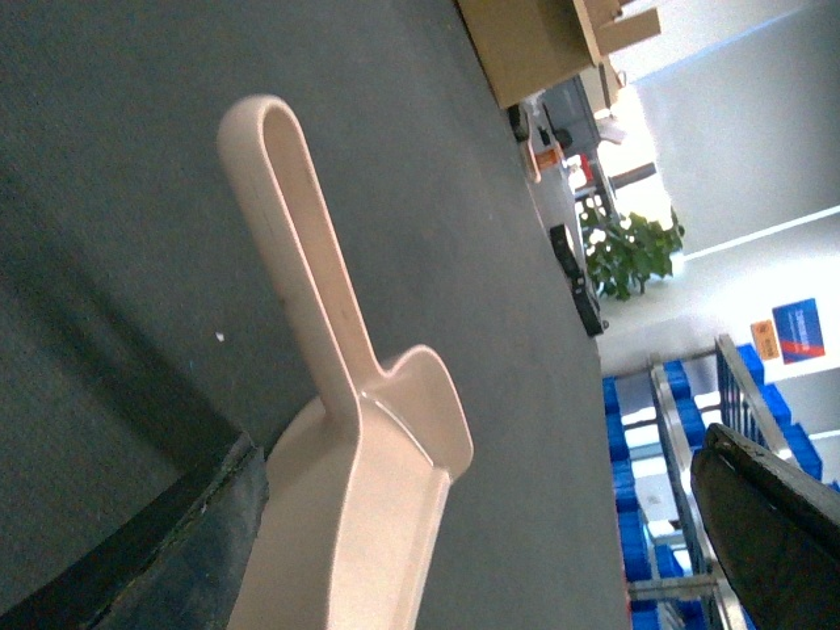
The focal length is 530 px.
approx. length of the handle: 5 inches
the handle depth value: 6 inches
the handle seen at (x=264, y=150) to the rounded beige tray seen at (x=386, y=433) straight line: 9 inches
